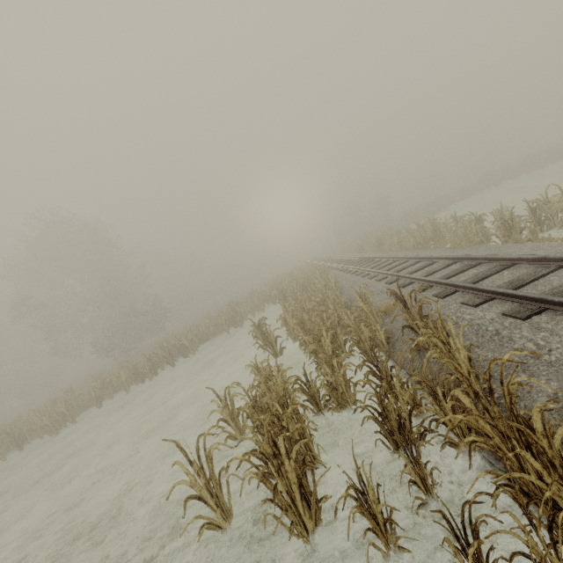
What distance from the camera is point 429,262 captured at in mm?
10945

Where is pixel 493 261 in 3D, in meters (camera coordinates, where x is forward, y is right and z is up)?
(7.80, 5.86, 0.55)

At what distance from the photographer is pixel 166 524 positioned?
219 inches

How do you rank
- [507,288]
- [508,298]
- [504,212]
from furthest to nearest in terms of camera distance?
[504,212], [507,288], [508,298]

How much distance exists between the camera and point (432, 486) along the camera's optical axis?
3326 mm

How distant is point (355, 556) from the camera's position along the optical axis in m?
3.55

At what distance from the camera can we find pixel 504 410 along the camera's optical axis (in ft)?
11.8

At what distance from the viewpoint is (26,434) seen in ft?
55.0

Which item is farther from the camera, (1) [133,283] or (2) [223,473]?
(1) [133,283]

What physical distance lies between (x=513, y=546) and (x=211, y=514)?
4.69m

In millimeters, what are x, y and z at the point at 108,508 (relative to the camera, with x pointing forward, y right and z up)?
(6988, -4291, -5623)

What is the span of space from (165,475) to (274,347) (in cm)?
520

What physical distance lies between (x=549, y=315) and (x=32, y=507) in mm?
14601

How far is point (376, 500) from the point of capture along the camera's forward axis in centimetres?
322

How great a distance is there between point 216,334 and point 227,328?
2437 mm

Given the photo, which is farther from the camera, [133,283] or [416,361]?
[133,283]

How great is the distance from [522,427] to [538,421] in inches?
10.2

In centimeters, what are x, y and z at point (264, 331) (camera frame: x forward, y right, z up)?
(1125, -69, -199)

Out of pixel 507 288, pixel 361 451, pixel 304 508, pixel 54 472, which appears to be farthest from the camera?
pixel 54 472

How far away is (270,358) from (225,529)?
7.82 metres

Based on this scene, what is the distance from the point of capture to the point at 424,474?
3383 millimetres

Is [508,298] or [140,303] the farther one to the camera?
[140,303]
